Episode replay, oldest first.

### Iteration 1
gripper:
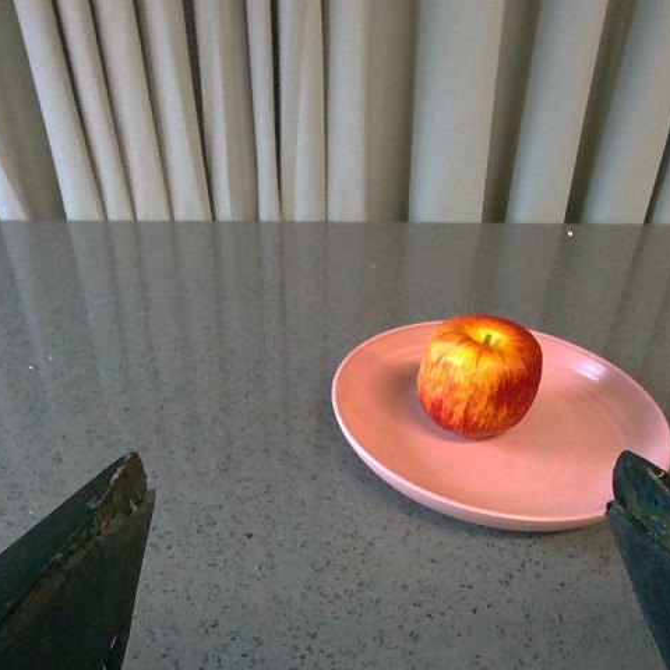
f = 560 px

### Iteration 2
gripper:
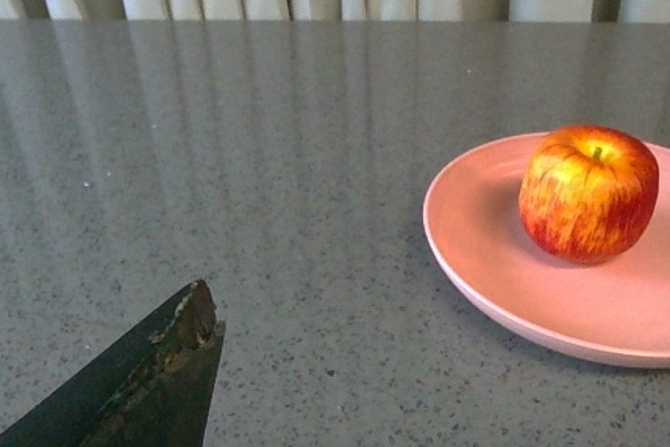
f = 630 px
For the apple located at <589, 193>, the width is 67 mm.
